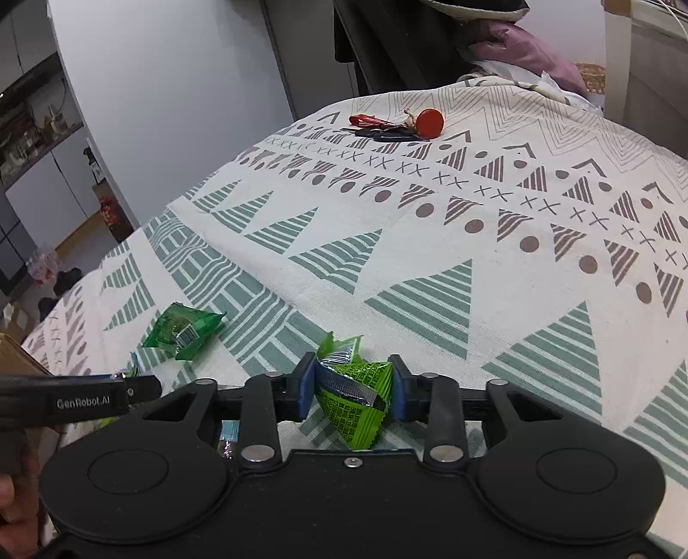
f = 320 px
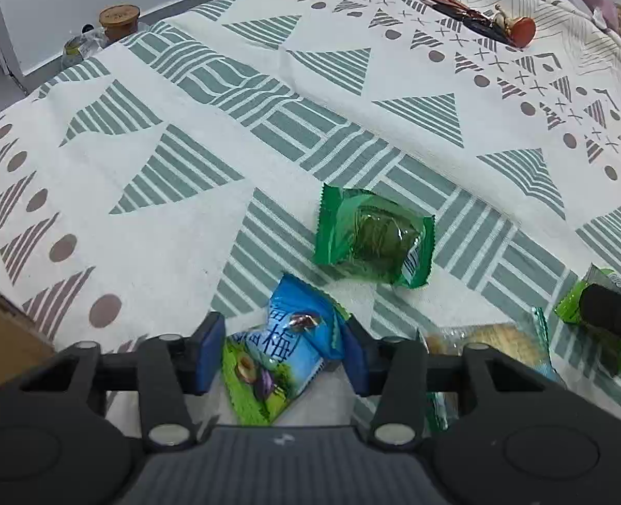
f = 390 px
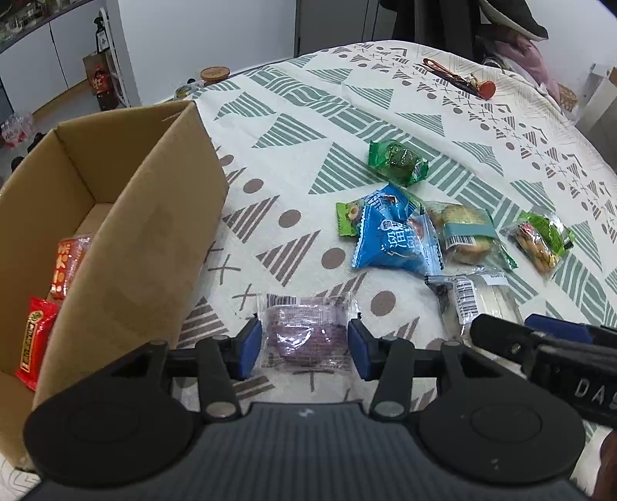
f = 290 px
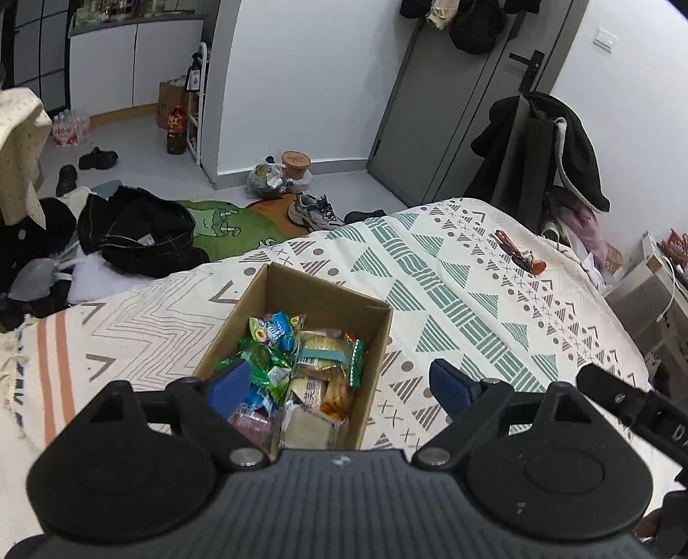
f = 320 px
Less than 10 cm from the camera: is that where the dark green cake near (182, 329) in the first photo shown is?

No

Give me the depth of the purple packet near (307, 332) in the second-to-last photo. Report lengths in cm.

14.6 cm

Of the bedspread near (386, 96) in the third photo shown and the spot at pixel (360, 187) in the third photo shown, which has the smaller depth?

The spot at pixel (360, 187) in the third photo shown

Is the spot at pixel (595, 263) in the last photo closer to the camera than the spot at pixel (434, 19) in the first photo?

No

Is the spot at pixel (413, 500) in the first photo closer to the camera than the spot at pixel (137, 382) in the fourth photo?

Yes

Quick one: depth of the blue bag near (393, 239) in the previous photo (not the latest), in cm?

17.9 cm

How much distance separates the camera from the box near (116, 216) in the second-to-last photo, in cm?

9.6 cm

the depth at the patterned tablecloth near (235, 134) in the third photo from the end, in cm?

23.2 cm

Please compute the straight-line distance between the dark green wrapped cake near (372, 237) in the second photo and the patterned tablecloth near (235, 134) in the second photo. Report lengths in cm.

11.9 cm

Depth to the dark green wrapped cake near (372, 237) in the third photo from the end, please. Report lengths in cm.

16.8 cm

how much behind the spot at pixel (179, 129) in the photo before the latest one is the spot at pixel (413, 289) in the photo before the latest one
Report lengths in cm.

5.1 cm

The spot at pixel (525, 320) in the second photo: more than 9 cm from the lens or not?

Yes

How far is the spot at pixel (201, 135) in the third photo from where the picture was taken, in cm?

15.4 cm

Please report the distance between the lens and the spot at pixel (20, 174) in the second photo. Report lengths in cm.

19.6 cm

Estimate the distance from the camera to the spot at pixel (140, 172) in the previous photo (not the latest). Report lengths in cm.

10.8 cm

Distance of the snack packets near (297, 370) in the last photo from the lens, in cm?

33.2 cm

